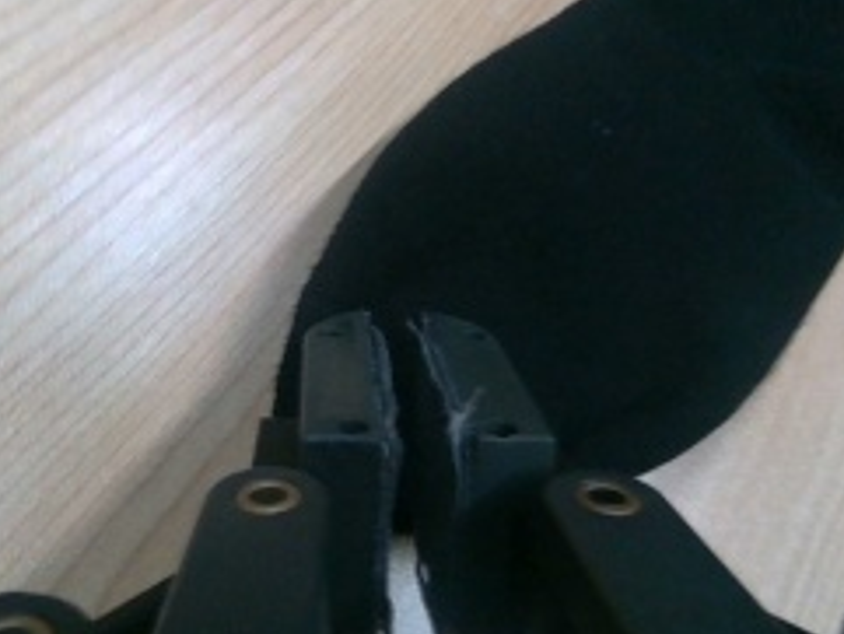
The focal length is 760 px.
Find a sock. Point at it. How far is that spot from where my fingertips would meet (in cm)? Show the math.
Where the fingertips would meet: at (387, 404), depth ≈ 11.4 cm
Sock: at (618, 201), depth ≈ 14.6 cm
Ahead = object depth - fingertip depth = 14.6 - 11.4 = 3.2 cm
Right of the fingertips ≈ 4.7 cm
Down from the fingertips ≈ -3.7 cm
Total distance = √(ahead² + right² + down²) = √(3.2² + 4.7² + (-3.7)²) = 6.8 cm
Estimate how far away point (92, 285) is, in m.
0.12
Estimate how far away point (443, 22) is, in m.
0.17
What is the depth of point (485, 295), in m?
0.13
